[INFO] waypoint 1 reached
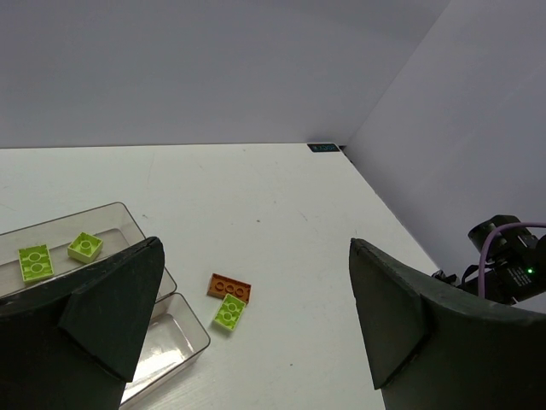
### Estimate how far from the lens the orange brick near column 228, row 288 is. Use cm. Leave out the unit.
51.3

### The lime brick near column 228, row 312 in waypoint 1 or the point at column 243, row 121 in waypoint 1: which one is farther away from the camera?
point at column 243, row 121 in waypoint 1

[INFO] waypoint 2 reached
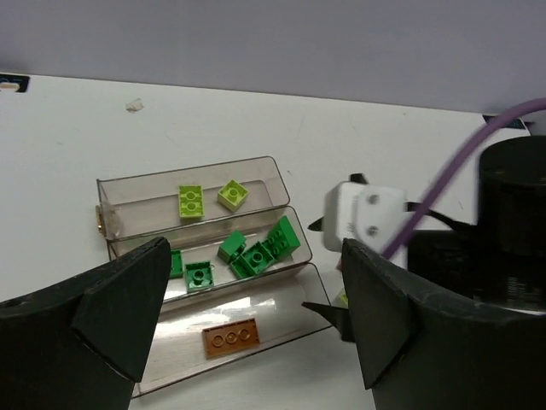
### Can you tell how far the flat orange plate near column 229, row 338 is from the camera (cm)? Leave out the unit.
39.6

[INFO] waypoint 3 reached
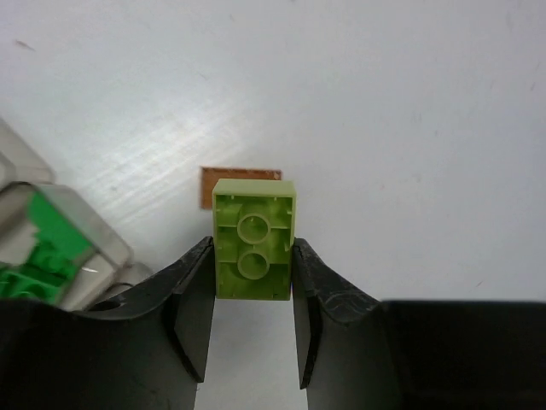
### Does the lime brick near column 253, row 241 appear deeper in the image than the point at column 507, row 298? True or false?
false

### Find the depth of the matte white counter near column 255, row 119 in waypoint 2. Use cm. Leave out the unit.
57.2

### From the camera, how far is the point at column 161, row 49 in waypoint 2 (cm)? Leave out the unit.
49.8

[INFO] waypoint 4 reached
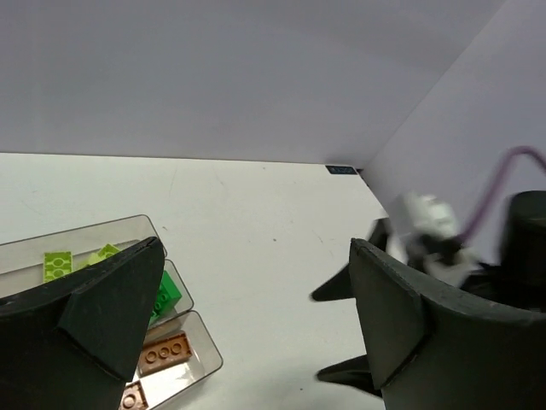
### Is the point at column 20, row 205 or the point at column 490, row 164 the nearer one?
point at column 20, row 205

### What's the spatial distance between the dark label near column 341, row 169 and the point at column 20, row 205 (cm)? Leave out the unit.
73.2

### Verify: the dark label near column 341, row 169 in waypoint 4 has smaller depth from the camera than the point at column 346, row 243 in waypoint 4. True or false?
false

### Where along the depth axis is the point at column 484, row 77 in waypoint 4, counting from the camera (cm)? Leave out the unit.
74.2

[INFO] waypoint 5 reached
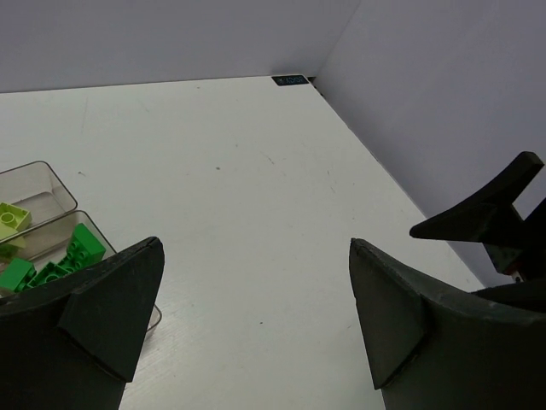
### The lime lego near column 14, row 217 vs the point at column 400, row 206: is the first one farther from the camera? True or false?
false

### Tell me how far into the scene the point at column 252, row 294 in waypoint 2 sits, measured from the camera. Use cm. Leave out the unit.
43.3

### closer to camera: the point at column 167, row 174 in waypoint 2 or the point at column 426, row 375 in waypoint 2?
point at column 426, row 375 in waypoint 2

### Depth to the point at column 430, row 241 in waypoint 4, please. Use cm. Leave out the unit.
22.0

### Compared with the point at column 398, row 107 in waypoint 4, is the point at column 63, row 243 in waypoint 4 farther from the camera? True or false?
false

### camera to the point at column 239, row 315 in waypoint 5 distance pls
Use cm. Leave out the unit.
44.2

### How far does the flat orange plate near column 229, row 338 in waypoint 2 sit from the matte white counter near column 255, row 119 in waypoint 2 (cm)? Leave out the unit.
35.2

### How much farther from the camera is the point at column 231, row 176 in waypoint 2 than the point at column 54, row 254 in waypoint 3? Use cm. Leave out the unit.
27.3

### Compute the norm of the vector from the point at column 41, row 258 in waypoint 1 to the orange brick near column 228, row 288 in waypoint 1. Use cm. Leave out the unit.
25.3

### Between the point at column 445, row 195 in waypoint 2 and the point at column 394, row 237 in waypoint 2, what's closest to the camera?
point at column 394, row 237 in waypoint 2

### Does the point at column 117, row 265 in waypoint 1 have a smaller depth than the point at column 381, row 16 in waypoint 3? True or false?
true

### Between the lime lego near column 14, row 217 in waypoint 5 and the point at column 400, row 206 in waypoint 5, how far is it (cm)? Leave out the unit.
66.5

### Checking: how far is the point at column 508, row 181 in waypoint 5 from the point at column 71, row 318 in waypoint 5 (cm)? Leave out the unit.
33.6

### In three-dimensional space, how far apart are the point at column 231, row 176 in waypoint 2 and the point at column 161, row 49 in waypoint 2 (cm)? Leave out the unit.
22.2

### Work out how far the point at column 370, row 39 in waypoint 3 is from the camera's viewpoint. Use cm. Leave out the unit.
29.1

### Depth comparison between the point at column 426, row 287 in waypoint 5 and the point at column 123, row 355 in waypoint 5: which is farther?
point at column 123, row 355 in waypoint 5

